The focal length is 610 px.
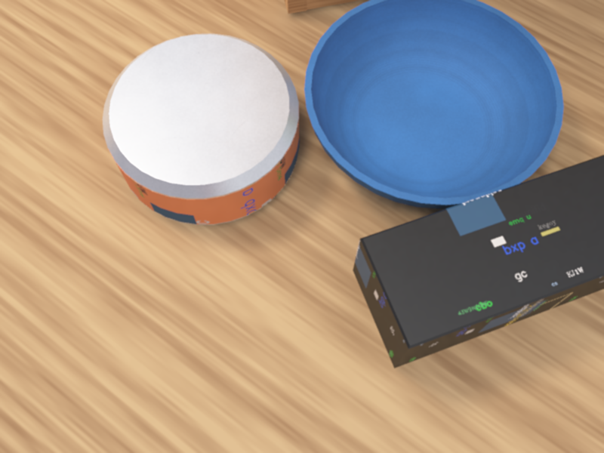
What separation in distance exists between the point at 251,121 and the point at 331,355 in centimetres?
10.4

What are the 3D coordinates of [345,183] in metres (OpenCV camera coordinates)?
(0.020, -0.020, 0.287)

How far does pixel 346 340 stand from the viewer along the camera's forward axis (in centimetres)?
25.7

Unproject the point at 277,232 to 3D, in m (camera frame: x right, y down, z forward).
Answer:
(-0.011, 0.003, 0.277)

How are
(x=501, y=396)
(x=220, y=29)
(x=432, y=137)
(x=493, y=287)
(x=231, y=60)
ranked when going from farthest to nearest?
(x=220, y=29)
(x=432, y=137)
(x=231, y=60)
(x=501, y=396)
(x=493, y=287)

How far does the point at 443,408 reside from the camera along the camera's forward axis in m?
0.246

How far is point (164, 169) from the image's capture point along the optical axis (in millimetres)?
250

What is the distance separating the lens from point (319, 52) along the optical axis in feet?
0.910

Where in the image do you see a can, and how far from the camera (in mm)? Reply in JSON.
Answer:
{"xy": [204, 127], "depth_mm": 258}

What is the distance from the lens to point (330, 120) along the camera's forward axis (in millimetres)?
284

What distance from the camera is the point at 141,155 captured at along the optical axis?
0.828ft

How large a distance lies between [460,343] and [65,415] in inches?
6.43

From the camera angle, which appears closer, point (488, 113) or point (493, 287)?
point (493, 287)

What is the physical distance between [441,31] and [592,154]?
94 mm

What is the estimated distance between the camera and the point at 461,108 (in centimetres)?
29.9

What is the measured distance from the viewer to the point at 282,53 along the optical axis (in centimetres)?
31.7

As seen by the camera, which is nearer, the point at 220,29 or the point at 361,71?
the point at 361,71

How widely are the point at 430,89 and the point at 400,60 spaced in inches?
0.84
